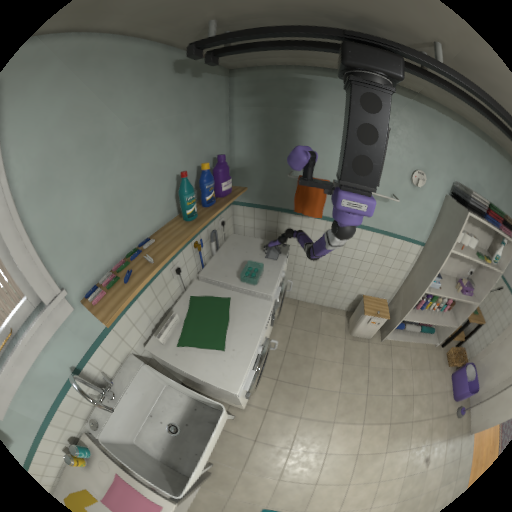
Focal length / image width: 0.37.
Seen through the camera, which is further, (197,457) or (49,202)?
(197,457)

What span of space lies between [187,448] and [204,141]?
1881 mm

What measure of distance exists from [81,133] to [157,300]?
0.938m

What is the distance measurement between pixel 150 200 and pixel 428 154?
1872mm

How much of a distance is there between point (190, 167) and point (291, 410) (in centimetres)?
198.5

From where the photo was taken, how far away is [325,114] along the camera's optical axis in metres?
1.013

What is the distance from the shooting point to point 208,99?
3.027ft

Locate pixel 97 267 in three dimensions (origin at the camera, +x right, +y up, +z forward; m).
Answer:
(-0.641, -0.046, 0.579)

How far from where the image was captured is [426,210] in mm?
1096

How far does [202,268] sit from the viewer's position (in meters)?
1.418

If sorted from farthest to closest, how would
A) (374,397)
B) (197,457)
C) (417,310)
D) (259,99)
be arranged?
(417,310)
(374,397)
(259,99)
(197,457)

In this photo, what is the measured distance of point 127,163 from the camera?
1.973 feet

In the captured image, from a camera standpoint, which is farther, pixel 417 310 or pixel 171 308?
pixel 417 310

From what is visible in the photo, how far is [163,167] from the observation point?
0.813 meters

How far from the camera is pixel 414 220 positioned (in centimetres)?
119.2

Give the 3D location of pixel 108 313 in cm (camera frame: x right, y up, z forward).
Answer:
(-49.7, -19.4, 48.3)

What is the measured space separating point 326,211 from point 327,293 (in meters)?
0.969

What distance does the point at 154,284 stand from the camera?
0.951m

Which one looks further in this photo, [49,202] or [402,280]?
[402,280]

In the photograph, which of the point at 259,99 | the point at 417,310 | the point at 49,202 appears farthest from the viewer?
the point at 417,310

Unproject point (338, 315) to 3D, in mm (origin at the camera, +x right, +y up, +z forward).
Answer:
(966, -697, 2006)

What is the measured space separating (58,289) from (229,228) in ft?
4.989

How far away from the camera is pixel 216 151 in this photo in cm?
123.1
